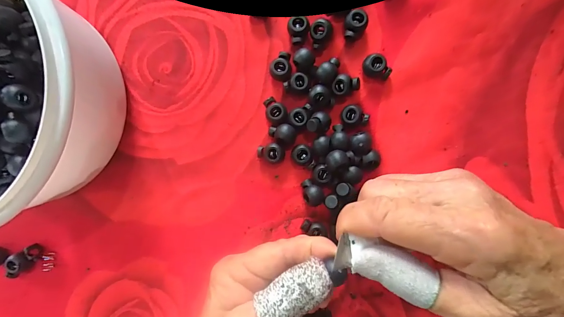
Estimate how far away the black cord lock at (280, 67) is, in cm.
19.3
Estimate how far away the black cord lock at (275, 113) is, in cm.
19.5
